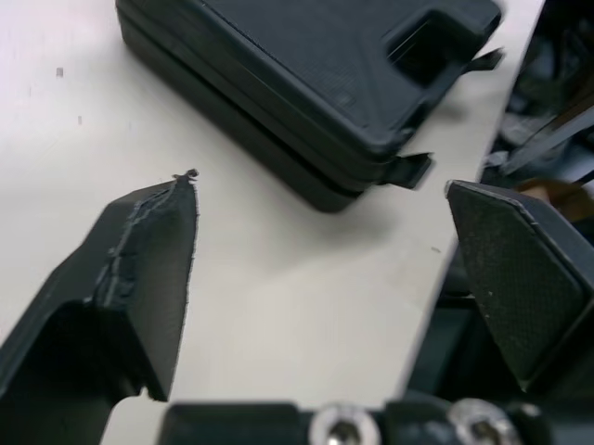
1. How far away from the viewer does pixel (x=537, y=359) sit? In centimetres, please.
I'd say 6.4 centimetres.
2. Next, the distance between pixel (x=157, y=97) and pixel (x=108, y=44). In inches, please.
Roughly 2.4 inches.
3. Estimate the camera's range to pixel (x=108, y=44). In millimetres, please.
The camera is 242 millimetres from pixel (x=108, y=44).
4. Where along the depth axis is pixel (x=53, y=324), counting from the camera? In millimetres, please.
Depth: 53 millimetres.
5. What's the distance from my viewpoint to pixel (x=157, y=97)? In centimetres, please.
Close to 22.4 centimetres.
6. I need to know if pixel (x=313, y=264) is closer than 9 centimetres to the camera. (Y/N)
N.
